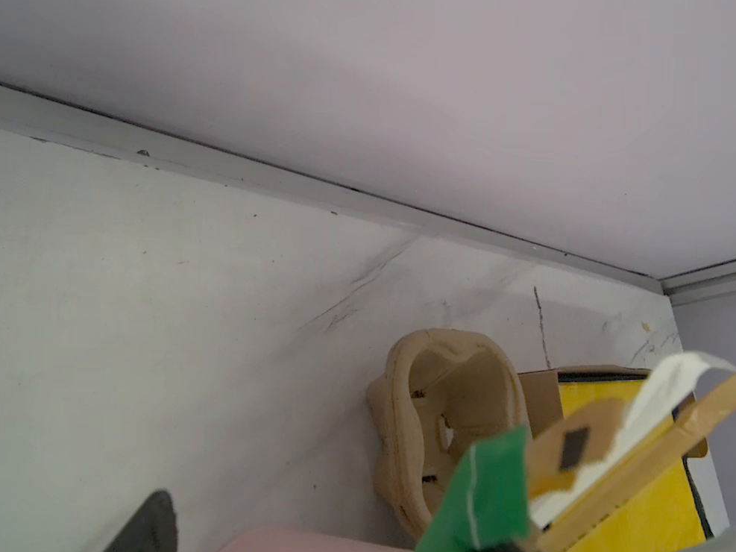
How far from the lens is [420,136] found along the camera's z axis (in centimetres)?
31.7

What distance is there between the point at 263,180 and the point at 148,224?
3.30 inches

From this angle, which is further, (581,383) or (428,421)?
(581,383)

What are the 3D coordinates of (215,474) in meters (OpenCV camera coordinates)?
(-0.074, 0.088, 0.242)

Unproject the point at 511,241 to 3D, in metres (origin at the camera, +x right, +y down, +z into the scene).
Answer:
(0.132, -0.032, 0.481)

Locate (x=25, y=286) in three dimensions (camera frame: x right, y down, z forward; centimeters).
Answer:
(-15.0, 0.4, 20.9)

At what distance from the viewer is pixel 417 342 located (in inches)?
10.86

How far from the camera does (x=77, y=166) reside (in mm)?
234

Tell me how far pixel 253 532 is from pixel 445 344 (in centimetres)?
13.2

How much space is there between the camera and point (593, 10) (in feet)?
0.761

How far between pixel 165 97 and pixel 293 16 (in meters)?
0.089

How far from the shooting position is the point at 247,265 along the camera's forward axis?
28.1 cm

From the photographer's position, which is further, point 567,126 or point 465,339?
point 567,126

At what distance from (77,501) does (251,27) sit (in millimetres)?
205

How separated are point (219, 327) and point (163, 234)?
5.4 cm

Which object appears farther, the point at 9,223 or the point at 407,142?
the point at 407,142

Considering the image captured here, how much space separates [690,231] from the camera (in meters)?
0.524

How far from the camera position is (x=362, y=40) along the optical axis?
23.4 centimetres

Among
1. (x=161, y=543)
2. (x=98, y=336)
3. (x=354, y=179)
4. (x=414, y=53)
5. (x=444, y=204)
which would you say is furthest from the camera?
(x=444, y=204)

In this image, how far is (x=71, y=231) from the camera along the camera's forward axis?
226 mm

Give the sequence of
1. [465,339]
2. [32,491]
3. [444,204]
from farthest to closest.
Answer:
1. [444,204]
2. [465,339]
3. [32,491]

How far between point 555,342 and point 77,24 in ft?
1.355

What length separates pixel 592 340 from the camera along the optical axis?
497 mm
